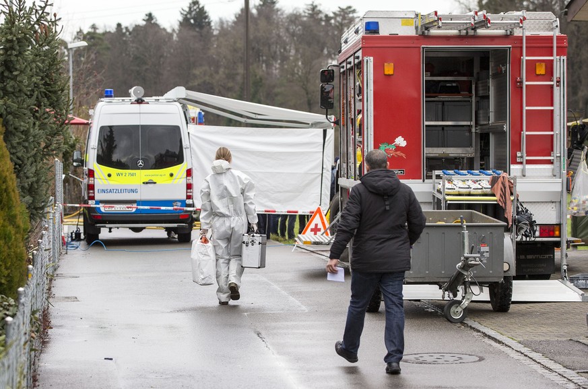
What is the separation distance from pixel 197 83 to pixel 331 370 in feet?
198

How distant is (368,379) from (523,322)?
302 cm

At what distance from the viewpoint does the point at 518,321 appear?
9.55 metres

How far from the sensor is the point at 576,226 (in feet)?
50.1

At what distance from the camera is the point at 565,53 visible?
1173 centimetres

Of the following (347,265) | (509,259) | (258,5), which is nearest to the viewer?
(509,259)

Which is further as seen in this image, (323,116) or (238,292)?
(323,116)

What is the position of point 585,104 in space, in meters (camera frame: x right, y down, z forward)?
(16.13, -4.96, 53.62)

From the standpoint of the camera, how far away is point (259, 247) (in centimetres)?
1080

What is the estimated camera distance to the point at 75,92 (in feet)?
130

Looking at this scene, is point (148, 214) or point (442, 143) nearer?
point (442, 143)

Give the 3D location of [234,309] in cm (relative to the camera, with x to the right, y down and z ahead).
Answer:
(-65, 126, 1057)

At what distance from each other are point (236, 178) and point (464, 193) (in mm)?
2590

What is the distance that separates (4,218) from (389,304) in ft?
9.63

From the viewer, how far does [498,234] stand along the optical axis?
9609 mm

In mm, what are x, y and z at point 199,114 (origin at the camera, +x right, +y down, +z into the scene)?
(-2271, -1914, 23344)

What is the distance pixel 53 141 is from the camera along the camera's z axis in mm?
9695

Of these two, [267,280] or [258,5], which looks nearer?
[267,280]

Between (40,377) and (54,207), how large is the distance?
8.09m

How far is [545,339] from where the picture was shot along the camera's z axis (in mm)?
8539

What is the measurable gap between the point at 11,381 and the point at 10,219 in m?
2.27

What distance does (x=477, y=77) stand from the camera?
43.4 feet

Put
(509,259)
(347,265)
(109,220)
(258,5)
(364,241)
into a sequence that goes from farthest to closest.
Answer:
1. (258,5)
2. (109,220)
3. (347,265)
4. (509,259)
5. (364,241)
